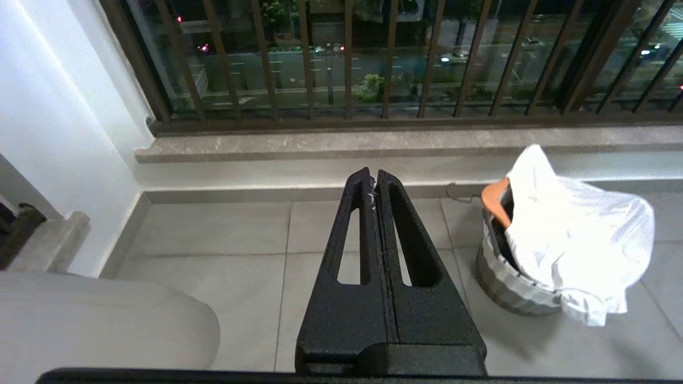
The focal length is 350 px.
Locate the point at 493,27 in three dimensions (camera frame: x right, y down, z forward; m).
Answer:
(0.433, -0.475, 1.002)

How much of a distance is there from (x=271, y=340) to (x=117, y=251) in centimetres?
61.9

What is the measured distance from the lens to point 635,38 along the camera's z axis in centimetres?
103.2

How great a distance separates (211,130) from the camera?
1.19m

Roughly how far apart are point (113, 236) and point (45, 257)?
0.889ft

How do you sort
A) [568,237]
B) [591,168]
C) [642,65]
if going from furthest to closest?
[591,168] > [642,65] > [568,237]

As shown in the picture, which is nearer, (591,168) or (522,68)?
(522,68)

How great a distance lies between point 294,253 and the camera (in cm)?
120.5

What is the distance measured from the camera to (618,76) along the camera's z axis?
3.609 ft

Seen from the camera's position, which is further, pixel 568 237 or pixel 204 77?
pixel 204 77

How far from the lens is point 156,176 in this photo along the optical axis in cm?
126.4

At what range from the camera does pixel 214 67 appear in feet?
3.52

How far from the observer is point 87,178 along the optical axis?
1045 millimetres

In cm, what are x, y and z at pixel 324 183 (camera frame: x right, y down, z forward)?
(-7.2, -3.4, 130.9)

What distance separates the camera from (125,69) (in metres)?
1.04

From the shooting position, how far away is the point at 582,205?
2.962ft

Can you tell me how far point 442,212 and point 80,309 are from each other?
1150mm

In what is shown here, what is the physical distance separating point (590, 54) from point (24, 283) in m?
1.39

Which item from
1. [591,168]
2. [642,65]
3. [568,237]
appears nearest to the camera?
[568,237]

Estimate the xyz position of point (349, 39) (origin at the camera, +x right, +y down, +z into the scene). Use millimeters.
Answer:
(17, -439, 1000)

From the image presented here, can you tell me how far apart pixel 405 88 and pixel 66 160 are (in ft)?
3.40

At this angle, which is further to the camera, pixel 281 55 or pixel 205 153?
pixel 205 153

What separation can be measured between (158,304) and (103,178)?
0.89 meters
